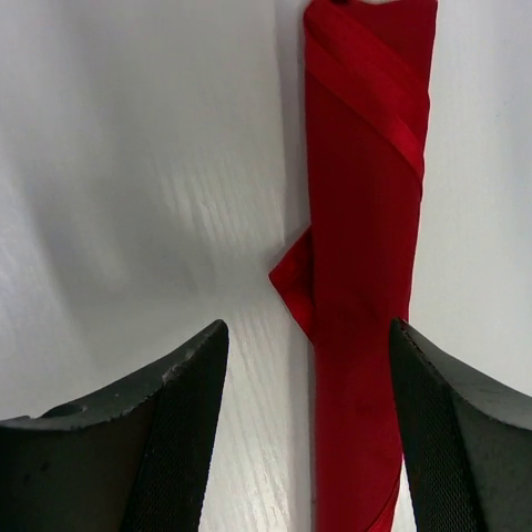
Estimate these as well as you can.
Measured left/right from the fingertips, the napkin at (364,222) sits 0.9 inches right.
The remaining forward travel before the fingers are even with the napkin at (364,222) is 1.5 inches.
